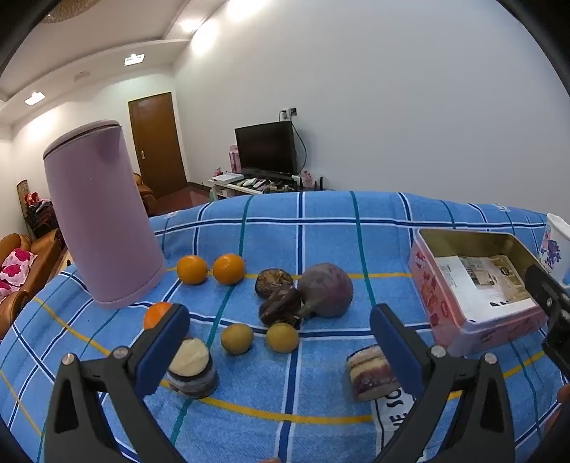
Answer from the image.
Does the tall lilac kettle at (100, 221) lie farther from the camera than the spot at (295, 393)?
Yes
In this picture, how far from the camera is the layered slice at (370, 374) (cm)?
Around 11.1 centimetres.
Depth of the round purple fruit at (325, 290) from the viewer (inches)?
The depth is 6.9 inches.
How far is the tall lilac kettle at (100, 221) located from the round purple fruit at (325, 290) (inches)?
roughly 9.8 inches
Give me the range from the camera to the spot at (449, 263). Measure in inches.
The spot at (449, 263) sits about 8.9 inches away.
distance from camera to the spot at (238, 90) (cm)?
The depth is 188.6 centimetres.
